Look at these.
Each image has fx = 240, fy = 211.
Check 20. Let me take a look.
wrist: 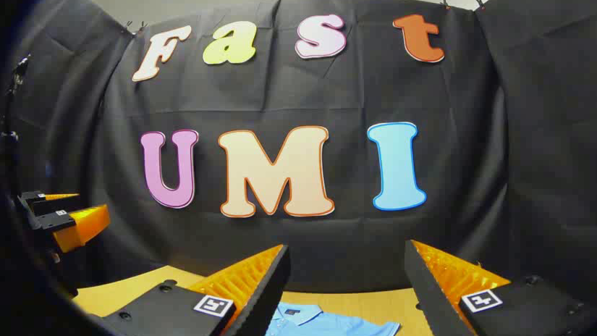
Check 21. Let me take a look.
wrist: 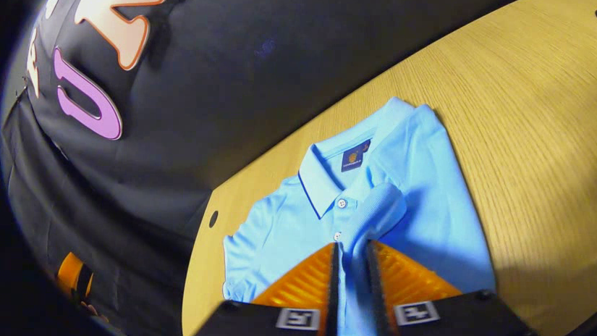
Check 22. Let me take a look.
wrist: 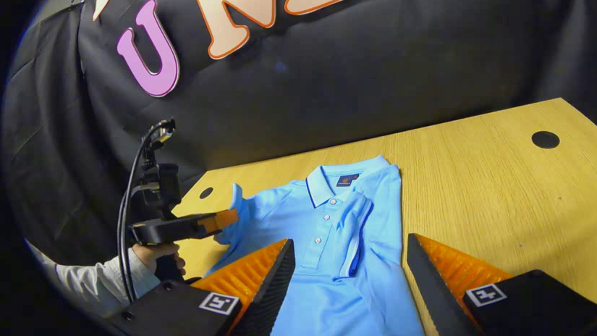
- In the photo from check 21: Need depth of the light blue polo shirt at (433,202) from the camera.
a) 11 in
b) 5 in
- b
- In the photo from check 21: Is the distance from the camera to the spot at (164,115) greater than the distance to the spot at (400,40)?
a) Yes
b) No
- a
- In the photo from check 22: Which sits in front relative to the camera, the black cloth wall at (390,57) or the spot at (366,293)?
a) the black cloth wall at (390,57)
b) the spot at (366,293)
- b
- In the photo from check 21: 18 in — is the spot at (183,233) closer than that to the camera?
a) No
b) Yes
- a
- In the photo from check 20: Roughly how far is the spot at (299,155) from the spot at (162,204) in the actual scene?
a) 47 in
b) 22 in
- b
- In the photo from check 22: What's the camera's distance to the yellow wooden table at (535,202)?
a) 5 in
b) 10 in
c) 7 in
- c
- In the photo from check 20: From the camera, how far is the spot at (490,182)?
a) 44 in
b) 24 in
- b
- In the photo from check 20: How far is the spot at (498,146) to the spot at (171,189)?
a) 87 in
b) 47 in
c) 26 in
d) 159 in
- b
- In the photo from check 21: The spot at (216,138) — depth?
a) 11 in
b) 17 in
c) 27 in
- b
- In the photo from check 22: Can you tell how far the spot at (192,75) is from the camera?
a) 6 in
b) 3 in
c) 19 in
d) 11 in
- c
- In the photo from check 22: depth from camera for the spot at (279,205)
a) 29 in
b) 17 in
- b
